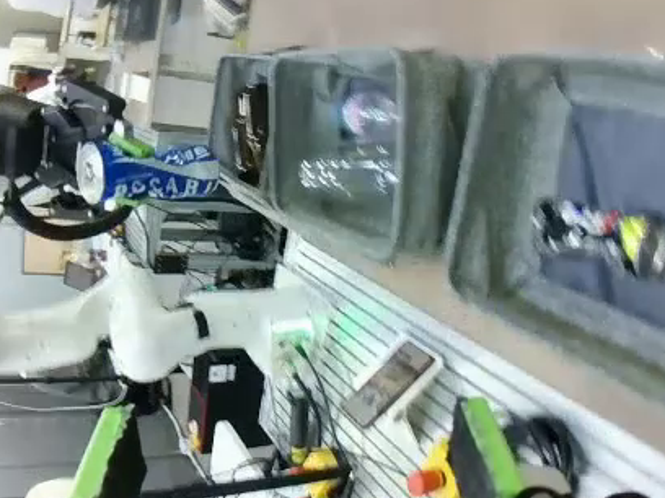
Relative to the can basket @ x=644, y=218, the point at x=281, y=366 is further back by 751 mm.
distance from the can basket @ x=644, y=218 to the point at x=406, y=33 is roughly 425 mm
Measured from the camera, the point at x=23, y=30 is 5083 mm away.
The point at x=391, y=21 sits 735 mm from the camera.
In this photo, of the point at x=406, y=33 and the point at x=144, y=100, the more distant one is the point at x=144, y=100.
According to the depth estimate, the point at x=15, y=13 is 4980 mm from the camera.
